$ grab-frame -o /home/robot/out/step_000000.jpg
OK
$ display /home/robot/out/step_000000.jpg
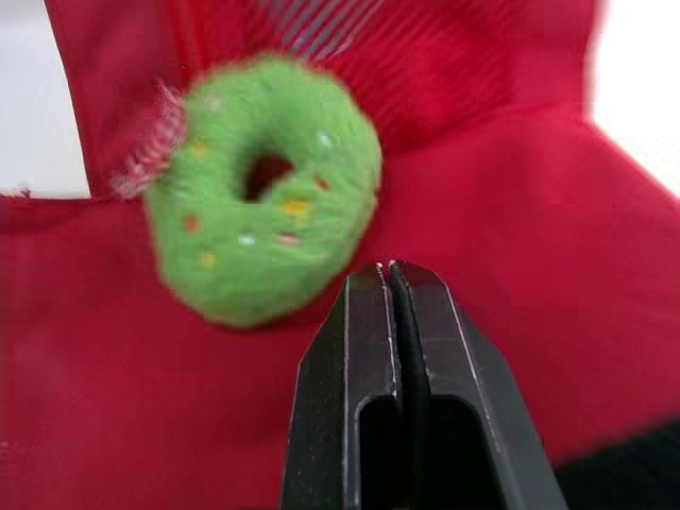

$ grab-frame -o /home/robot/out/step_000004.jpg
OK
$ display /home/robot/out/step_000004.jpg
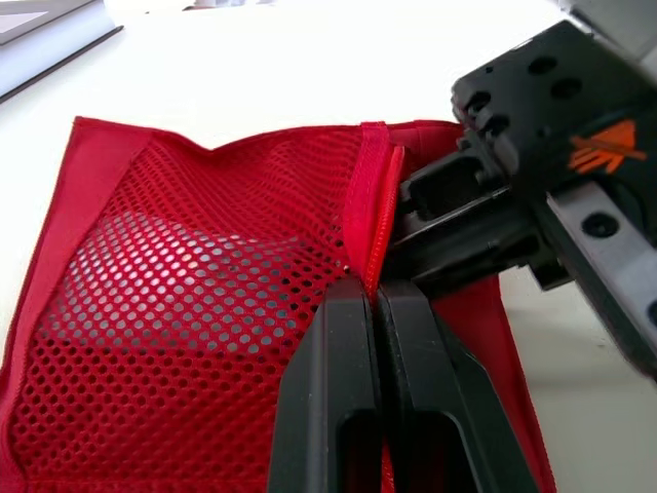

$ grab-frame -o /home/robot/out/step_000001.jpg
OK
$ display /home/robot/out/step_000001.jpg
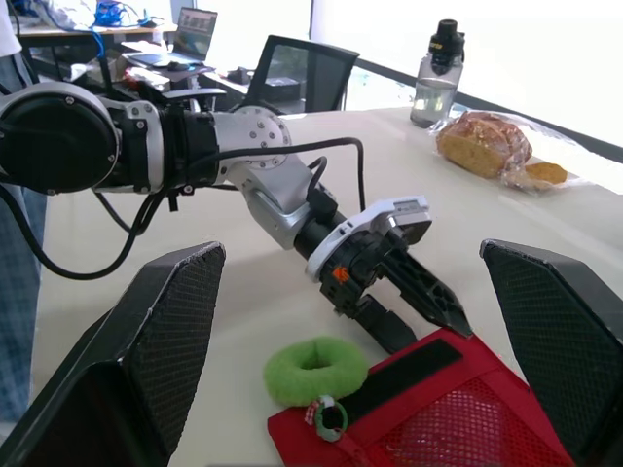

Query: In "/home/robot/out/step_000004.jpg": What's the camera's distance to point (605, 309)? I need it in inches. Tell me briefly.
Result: 3.1 inches, roughly.
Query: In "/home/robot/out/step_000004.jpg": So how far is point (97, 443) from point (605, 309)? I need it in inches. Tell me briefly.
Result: Straight line: 4.9 inches.
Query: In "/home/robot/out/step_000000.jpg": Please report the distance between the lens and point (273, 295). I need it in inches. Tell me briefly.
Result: Somewhere near 3.6 inches.
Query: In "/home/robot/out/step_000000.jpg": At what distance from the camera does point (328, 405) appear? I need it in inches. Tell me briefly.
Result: About 2.2 inches from the camera.
